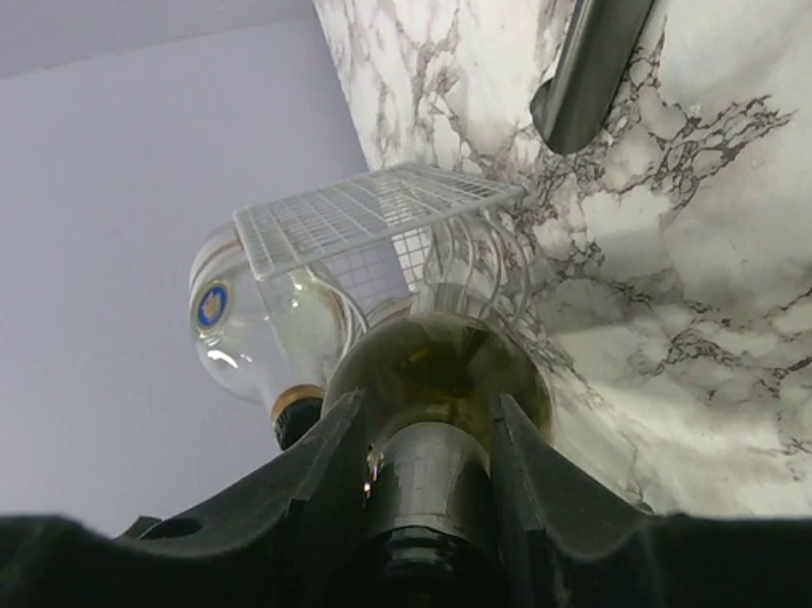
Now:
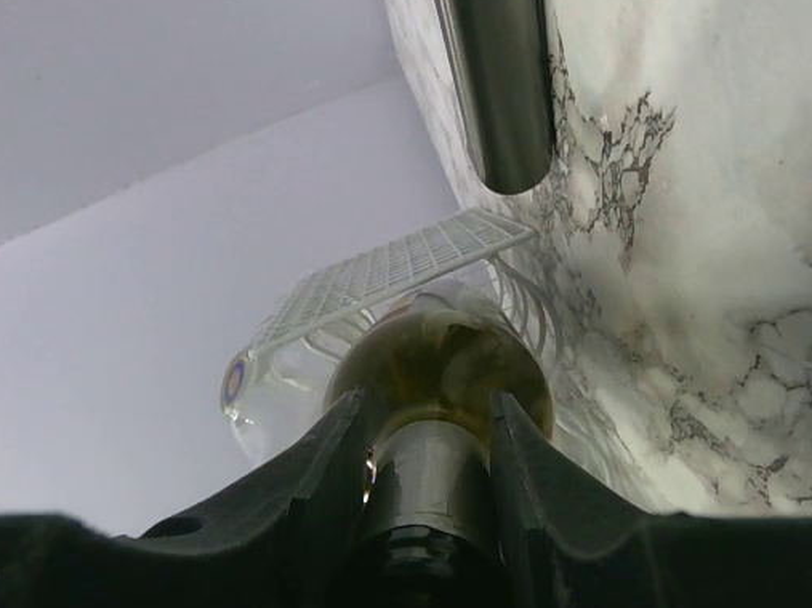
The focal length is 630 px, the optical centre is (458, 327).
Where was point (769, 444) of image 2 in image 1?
[798, 350]
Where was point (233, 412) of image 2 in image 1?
[210, 336]
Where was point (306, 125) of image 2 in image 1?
[203, 52]
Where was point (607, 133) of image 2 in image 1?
[695, 118]
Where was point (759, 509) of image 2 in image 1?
[763, 402]
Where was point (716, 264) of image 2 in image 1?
[793, 222]
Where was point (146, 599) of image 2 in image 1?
on the gripper
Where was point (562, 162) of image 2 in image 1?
[609, 134]
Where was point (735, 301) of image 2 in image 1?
[805, 248]
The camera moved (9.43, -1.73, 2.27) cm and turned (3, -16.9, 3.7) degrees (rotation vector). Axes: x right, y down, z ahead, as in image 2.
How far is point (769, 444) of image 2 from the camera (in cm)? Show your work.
In image 1: (798, 350)
Lens distortion: small
Without the rotation = (798, 350) rotated by (-3, 16.9, -3.7) degrees = (1097, 359)
Disparity in x = 1097 - 769 = 328 px
Pixels from centre = 1097 - 458 = 639 px
Depth = (focal length * move right - pixels from centre * move ahead) / disparity = (630 * 9.43 - 639 * 2.27) / 328 = (5940.9 - 1450.53) / 328 = 4490.37 / 328 = 13.7 cm
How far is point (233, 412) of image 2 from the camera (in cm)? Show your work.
In image 1: (210, 336)
Lens distortion: small
Without the rotation = (210, 336) rotated by (-3, 16.9, -3.7) degrees = (409, 377)
Disparity in x = 409 - 233 = 176 px
Pixels from centre = 409 - 458 = -49 px
Depth = (focal length * move right - pixels from centre * move ahead) / disparity = (630 * 9.43 - (-49) * 2.27) / 176 = (5940.9 - (-111.23)) / 176 = 6052.13 / 176 = 34.4 cm
